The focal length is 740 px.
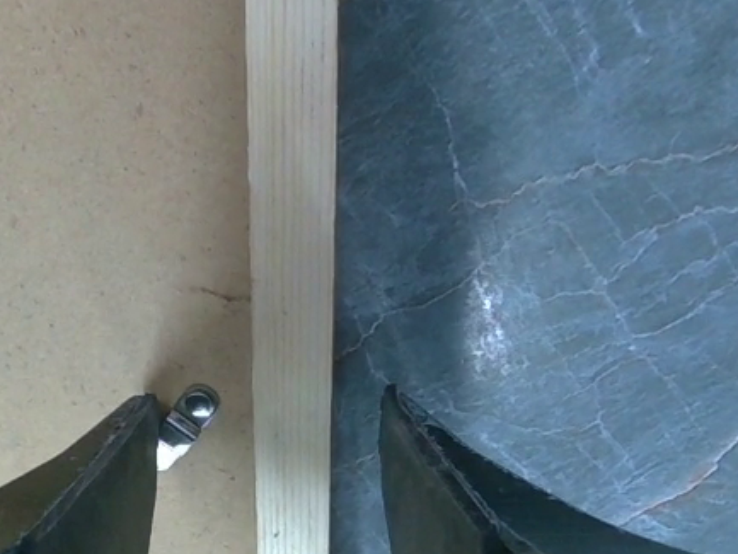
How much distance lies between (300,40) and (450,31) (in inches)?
1.06

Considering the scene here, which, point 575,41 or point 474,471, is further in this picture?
point 575,41

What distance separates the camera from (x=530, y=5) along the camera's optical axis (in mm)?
137

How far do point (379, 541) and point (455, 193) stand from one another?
8.2 centimetres

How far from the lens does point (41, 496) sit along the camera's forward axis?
0.085 metres

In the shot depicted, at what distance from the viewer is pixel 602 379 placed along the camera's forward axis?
0.159 metres

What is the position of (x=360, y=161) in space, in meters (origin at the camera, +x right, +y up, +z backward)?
(-0.002, 0.022, -0.144)

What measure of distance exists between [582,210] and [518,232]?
0.040 feet

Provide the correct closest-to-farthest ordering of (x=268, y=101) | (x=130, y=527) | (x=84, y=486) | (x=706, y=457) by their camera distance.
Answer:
(x=84, y=486) < (x=130, y=527) < (x=268, y=101) < (x=706, y=457)

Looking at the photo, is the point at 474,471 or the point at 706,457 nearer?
the point at 474,471

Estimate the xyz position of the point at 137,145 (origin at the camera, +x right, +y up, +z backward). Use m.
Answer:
(-0.045, 0.025, -0.138)

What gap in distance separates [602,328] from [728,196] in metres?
0.033

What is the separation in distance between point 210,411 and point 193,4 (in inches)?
3.16

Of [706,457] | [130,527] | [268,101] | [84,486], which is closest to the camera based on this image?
[84,486]

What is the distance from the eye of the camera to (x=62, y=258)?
144 mm

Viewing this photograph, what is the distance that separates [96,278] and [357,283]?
0.175 feet

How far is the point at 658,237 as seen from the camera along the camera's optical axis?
150mm

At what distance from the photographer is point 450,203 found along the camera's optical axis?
14.7 cm

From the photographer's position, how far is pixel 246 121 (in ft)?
0.457

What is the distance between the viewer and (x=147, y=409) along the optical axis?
12.8 centimetres

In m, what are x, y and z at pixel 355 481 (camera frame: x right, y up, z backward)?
(-0.003, -0.046, -0.165)

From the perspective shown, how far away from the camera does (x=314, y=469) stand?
0.153 metres
